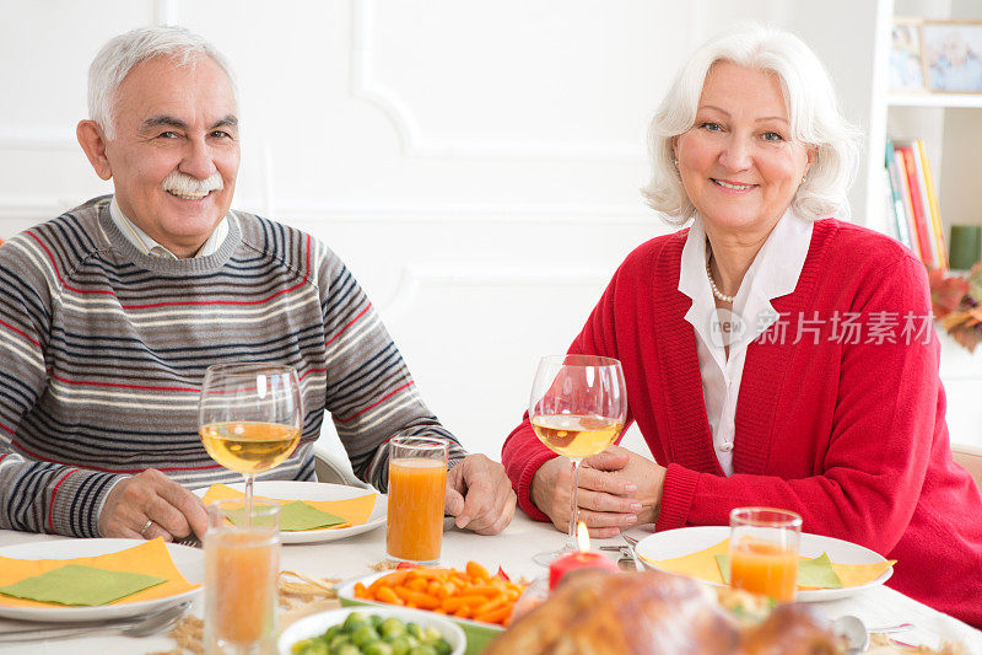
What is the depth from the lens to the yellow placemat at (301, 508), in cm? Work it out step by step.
Edges: (203, 501), (373, 511)
True size across the view ≈ 23.6 cm
Size in pixels = √((373 - 203)² + (511 - 501)²) = 170 px
Focal length ≈ 1040 px
Depth = focal length · true size / size in pixels = 1040 · 23.6 / 170 = 144.4 cm
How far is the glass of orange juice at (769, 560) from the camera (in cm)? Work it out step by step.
Edges: (765, 507), (766, 598)
True size across the view ≈ 8.4 cm
Size in pixels = √((766 - 765)² + (598 - 507)²) = 91 px
Depth = focal length · true size / size in pixels = 1040 · 8.4 / 91 = 96.0 cm
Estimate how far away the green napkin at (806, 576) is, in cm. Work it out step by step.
Edges: (719, 571), (837, 571)
True size across the view ≈ 13.3 cm
Size in pixels = 837 - 719 = 118 px
Depth = focal length · true size / size in pixels = 1040 · 13.3 / 118 = 117.2 cm
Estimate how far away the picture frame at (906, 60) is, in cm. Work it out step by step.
Edges: (904, 19), (906, 91)
True size across the view ≈ 21.6 cm
Size in pixels = √((906 - 904)² + (91 - 19)²) = 72 px
Depth = focal length · true size / size in pixels = 1040 · 21.6 / 72 = 312.0 cm
